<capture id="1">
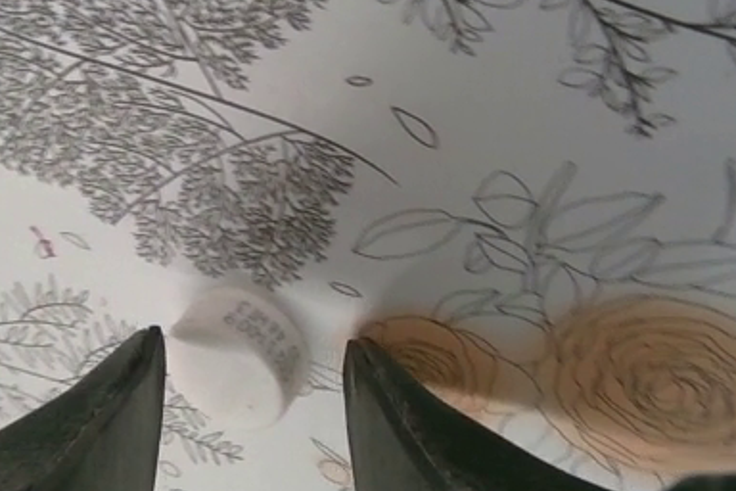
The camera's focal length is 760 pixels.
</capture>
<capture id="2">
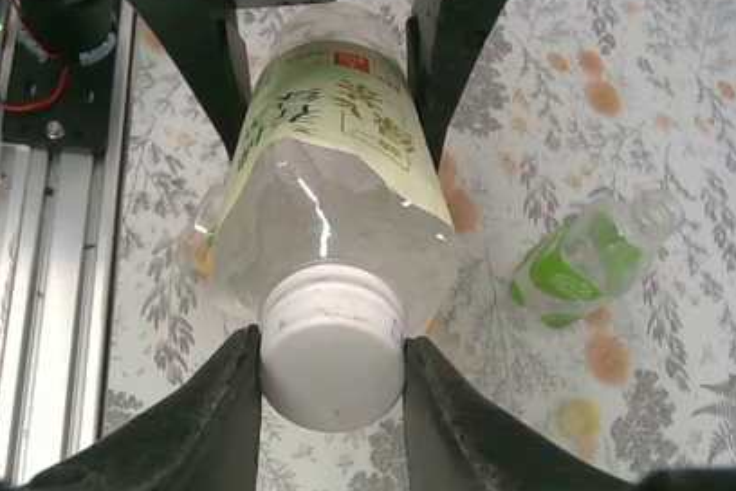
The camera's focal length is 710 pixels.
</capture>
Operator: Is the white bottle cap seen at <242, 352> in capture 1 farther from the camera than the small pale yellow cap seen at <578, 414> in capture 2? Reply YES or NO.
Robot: NO
